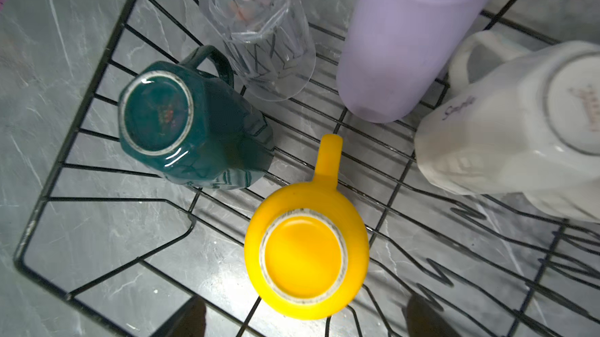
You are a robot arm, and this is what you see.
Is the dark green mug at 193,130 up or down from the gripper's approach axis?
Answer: up
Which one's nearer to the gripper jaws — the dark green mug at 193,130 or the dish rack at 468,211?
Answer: the dark green mug
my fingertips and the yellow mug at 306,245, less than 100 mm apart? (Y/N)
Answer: Y
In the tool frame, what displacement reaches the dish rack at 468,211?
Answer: 173 mm right, 46 mm down, 136 mm forward
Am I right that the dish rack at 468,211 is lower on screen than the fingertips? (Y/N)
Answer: N
